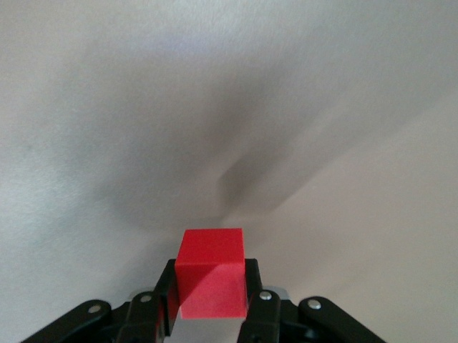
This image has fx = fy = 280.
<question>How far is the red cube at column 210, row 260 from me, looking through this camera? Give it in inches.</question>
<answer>6 inches or so.</answer>
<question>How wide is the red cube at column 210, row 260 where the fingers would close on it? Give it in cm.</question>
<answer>It measures about 3 centimeters.</answer>
